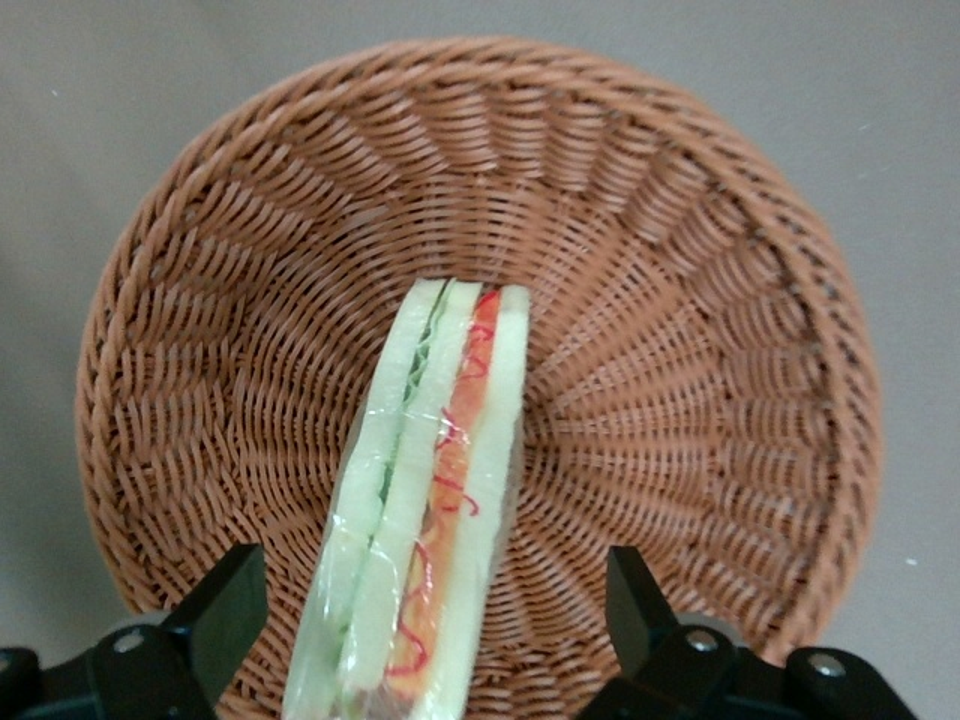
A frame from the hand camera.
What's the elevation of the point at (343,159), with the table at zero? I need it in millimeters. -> Its height is 33 mm.
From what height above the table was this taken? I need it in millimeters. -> It's 257 mm up.
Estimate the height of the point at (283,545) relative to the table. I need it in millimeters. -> It's 15 mm up.
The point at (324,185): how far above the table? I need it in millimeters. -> It's 25 mm up.
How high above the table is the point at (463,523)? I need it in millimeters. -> Its height is 97 mm.
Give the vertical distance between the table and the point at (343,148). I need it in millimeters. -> Its height is 37 mm.
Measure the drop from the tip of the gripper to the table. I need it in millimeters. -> I'd estimate 107 mm.
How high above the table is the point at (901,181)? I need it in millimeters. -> Its height is 0 mm.
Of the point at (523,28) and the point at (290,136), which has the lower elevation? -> It's the point at (523,28).
